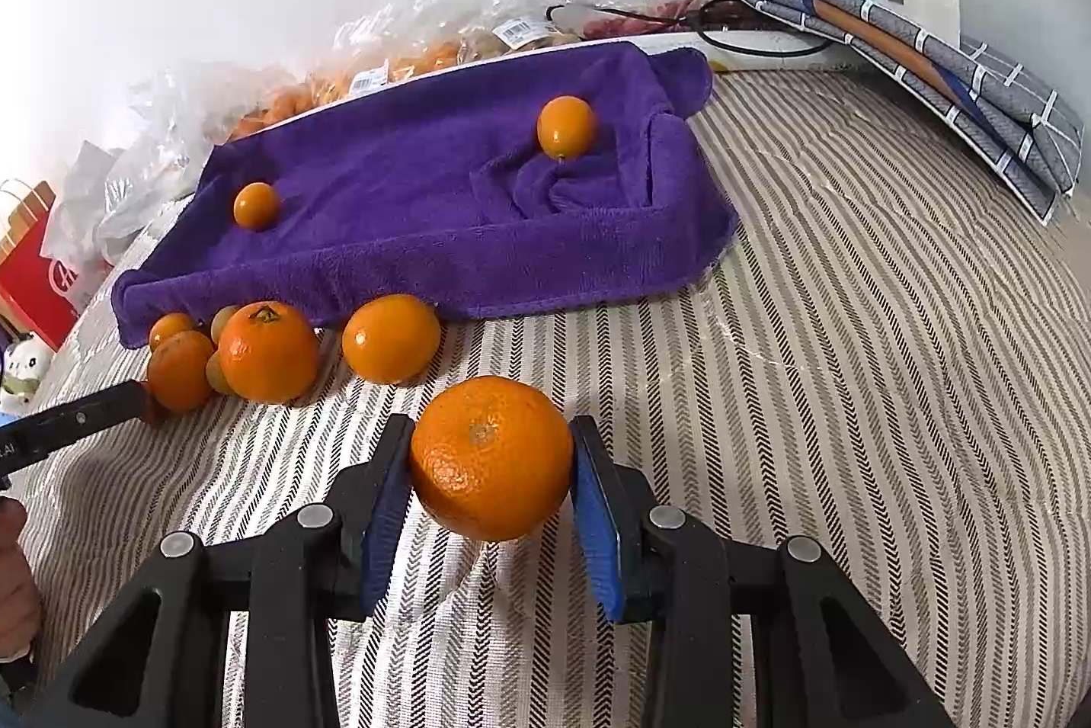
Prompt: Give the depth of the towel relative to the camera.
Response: 254 millimeters.

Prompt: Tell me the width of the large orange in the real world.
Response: 37 millimeters.

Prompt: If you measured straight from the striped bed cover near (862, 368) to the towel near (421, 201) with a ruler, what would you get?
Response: 225 millimeters.

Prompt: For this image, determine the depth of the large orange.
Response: 97 millimeters.

